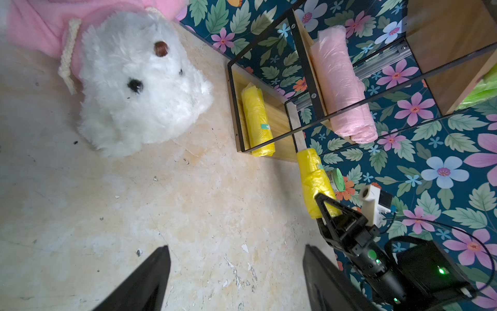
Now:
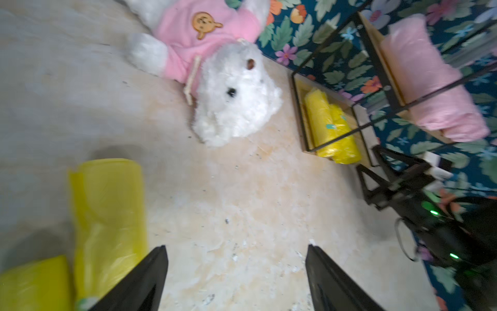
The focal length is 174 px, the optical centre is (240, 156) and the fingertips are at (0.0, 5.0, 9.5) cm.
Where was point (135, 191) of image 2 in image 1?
out of view
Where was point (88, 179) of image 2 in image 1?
out of view
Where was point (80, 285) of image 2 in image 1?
out of view
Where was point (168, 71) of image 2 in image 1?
[17, 35]
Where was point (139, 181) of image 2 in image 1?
out of view
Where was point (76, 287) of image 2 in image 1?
out of view
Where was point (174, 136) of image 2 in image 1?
[42, 143]
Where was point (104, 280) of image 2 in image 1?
out of view
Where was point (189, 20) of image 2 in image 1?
out of view
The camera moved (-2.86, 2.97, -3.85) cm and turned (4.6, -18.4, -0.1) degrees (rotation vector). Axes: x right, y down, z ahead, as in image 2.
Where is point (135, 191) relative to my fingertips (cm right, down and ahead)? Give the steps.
Match in image 1: out of view, so can't triangulate
Depth by eye ≈ 17.4 cm
Right of the camera ≈ -10.5 cm
Down from the camera ≈ 3.2 cm
Offset = (right, down, depth) - fingertips = (-10.5, 3.2, 17.4) - (0.0, 5.0, 9.5) = (-10.5, -1.8, 7.9) cm
If I closed now, would that point be between the fingertips? no
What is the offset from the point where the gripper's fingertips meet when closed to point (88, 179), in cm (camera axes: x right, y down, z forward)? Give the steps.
Match in image 1: out of view, so can't triangulate
Depth by eye ≈ 15.0 cm
Right of the camera = (x - centre x) × depth / focal length = (88 - 240) × 15.0 / 174 = -13.1 cm
Down from the camera = (y - centre y) × depth / focal length = (179 - 156) × 15.0 / 174 = 2.0 cm
Offset = (right, down, depth) - fingertips = (-13.1, 2.0, 15.0) - (0.0, 5.0, 9.5) = (-13.1, -3.0, 5.5) cm
If I closed now, would that point be between the fingertips? no
